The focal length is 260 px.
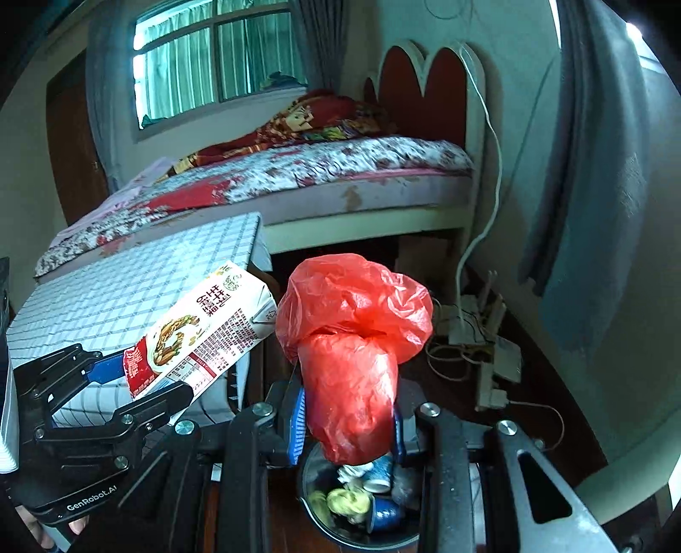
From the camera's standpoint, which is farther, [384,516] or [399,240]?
[399,240]

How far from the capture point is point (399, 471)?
0.413 meters

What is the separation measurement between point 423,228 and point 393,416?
0.857 meters

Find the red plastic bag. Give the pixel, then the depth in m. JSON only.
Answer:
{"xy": [353, 340], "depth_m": 0.093}

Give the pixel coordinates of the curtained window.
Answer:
[213,55]

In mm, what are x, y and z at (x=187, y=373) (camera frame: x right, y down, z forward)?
(-85, 44, 121)

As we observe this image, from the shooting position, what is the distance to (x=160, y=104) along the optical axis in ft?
4.510

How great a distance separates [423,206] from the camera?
0.793m

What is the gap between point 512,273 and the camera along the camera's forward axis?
0.728 metres

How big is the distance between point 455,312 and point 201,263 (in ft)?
2.319

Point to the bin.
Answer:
[315,511]

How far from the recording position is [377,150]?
707 millimetres

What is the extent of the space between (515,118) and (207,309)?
34.19 inches

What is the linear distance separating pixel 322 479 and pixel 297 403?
16.75 inches

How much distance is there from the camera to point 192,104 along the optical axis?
147.0 cm

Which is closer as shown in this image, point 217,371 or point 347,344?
point 347,344

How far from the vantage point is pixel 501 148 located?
0.619 meters

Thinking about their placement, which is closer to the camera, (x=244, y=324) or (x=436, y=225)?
(x=244, y=324)

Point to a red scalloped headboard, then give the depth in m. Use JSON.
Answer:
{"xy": [430, 86], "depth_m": 0.788}

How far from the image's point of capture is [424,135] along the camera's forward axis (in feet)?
3.182

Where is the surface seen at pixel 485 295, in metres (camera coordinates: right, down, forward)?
(0.509, 0.008, 0.831)
